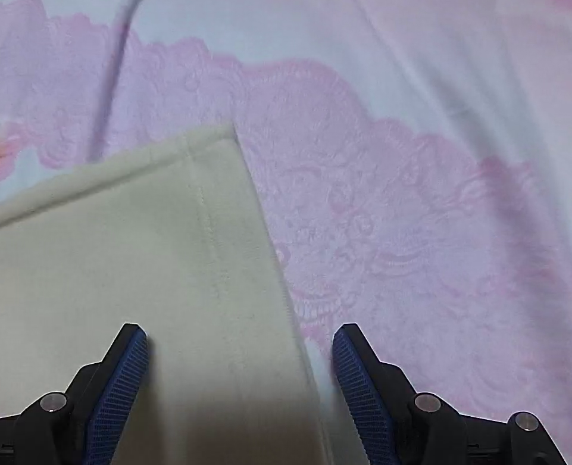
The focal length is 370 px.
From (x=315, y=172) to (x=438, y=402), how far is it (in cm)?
9.6

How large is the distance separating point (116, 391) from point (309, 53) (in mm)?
173

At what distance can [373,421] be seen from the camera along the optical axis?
7.9 cm

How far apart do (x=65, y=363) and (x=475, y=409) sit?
5.85 inches

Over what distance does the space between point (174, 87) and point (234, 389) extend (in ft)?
0.448

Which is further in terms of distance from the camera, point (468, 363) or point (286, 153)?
point (286, 153)

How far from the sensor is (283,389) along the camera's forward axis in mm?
114

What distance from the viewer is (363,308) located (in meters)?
0.120

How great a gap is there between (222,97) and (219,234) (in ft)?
0.225

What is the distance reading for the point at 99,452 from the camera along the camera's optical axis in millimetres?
63

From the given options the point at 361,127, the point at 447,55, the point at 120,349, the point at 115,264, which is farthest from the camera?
the point at 447,55

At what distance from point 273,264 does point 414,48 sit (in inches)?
5.96

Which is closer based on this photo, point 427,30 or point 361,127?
point 361,127

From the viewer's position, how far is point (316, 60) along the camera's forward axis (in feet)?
0.568

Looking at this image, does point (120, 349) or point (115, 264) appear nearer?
point (120, 349)

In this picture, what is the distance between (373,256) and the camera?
0.421 feet

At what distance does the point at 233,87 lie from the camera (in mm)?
163

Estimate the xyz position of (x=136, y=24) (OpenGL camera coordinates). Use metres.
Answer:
(-0.090, 0.132, -0.191)

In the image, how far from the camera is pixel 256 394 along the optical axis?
0.112 metres

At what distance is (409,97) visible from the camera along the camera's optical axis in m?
0.164

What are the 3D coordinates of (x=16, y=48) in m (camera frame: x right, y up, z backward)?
(-0.188, 0.134, -0.186)

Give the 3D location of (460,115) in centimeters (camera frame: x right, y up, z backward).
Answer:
(8.7, 5.6, -16.1)

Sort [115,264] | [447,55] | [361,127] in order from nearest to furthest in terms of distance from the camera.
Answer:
[115,264] < [361,127] < [447,55]
